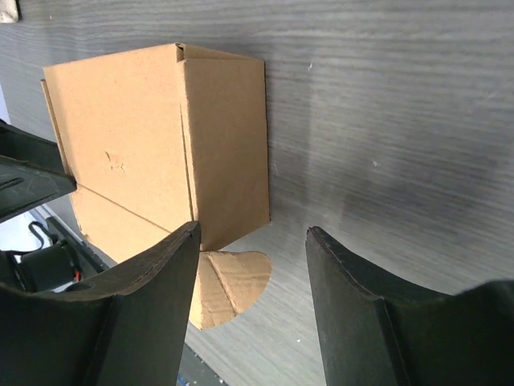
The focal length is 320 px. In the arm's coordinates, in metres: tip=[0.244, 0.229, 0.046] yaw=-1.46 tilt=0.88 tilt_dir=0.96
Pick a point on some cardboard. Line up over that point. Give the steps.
Cardboard: pixel (233, 279)
Where the gripper would land: (294, 210)
Offset right in the image ~ -0.006 m
Offset up in the image ~ -0.027 m
Image right, in the arm's axes = (cos(yaw), sin(yaw)) = (cos(-1.46), sin(-1.46)) = (0.111, -0.994)
Image up, in the arm's axes = (-sin(yaw), cos(yaw)) = (0.994, 0.111)
Move = offset right * image right + offset up * image up = -0.006 * (0.111, -0.994) + (-0.027) * (0.994, 0.111) = (-0.028, 0.003) m
Goal = tip + move = (0.244, 0.229) + (-0.028, 0.003) = (0.216, 0.232) m
Distance to move = sqrt((-0.028)**2 + 0.003**2) = 0.028 m
Lined up before moving (within 0.02 m)? 0.028 >= 0.02, so no
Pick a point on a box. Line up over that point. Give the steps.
Box: pixel (159, 126)
Where the gripper would land: (294, 210)
Offset right in the image ~ -0.046 m
Offset up in the image ~ 0.045 m
Image right, in the arm's axes = (cos(yaw), sin(yaw)) = (cos(-1.46), sin(-1.46)) = (0.111, -0.994)
Image up, in the arm's axes = (-sin(yaw), cos(yaw)) = (0.994, 0.111)
Move = offset right * image right + offset up * image up = -0.046 * (0.111, -0.994) + 0.045 * (0.994, 0.111) = (0.040, 0.051) m
Goal = tip + move = (0.244, 0.229) + (0.040, 0.051) = (0.284, 0.280) m
Distance to move = sqrt(0.040**2 + 0.051**2) = 0.065 m
Lined up before moving (within 0.02 m)? 0.065 >= 0.02, so no
